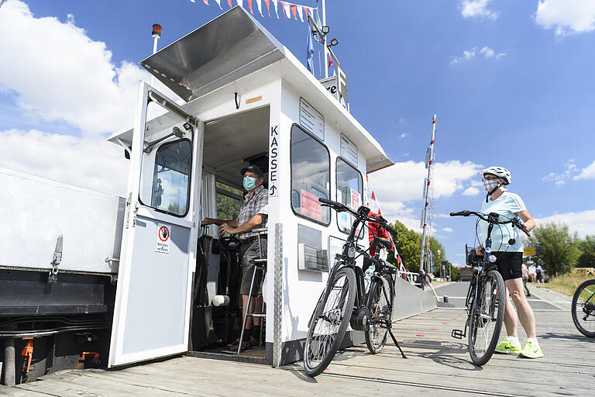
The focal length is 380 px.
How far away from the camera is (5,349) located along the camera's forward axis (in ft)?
8.25

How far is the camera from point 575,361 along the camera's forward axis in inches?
127

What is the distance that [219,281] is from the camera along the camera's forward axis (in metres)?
4.76

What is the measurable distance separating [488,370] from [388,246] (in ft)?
3.97

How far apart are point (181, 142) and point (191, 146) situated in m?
0.12

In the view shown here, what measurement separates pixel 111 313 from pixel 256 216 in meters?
1.55

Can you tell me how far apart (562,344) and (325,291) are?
3114 mm

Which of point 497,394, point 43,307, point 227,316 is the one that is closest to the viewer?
point 497,394

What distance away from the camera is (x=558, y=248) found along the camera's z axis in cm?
4512

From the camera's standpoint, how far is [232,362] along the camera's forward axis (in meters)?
3.35

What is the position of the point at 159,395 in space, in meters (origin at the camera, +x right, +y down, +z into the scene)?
(-0.83, 1.18, 2.26)

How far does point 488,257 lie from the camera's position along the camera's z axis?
3.46 m

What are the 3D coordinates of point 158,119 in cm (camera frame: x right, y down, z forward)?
(-139, -80, 376)

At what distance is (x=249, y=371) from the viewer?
2.96 metres

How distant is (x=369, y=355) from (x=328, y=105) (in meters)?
2.73

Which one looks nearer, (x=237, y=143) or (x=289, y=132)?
(x=289, y=132)

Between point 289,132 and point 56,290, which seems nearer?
point 56,290

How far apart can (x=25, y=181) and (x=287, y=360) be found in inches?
95.7

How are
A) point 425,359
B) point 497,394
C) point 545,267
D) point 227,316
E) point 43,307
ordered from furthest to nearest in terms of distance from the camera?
point 545,267
point 227,316
point 425,359
point 43,307
point 497,394

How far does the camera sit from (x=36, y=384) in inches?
101

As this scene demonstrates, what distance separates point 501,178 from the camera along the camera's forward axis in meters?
3.72

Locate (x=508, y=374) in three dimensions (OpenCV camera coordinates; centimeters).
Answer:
(154, 129, 274)

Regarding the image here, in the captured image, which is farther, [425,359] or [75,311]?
[425,359]
